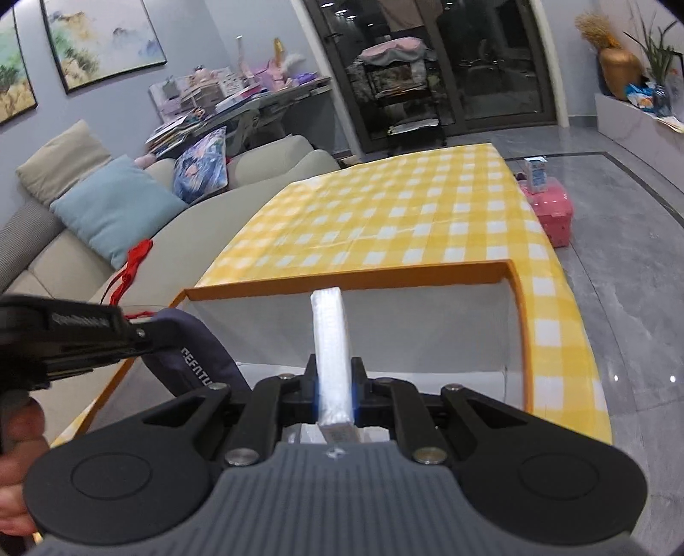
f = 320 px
What is the direct line distance between the surface at <440, 125> and the surface at <318, 222>? [centimetres] No need to be exact.
185 centimeters

What's the camera depth reading for the surface at <355, 113>? [centimetres] No need to be exact.
221 centimeters

How far into the scene is the surface at <163, 475>, counting from the camera? [centimetres] No need to be exact.
5 centimeters

What's the depth of the surface at <318, 222> in this frame? [centimetres] No need to be exact.
59 centimeters

is the surface at <419, 121> more distant from the lens than the surface at <91, 180>
Return a boolean.
True

Guess how far the surface at <440, 125> is from the lens. [centimetres] No need to be exact.
194 centimeters

Need depth of the surface at <460, 292> from the camera. [centimetres] No need to be exact.
19 centimeters

